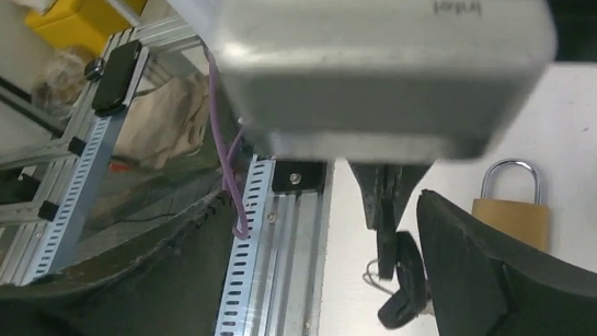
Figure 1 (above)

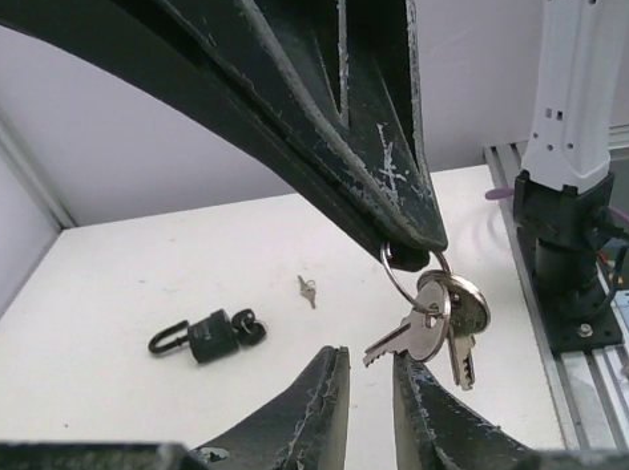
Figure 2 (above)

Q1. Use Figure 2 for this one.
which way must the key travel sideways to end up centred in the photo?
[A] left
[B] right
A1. A

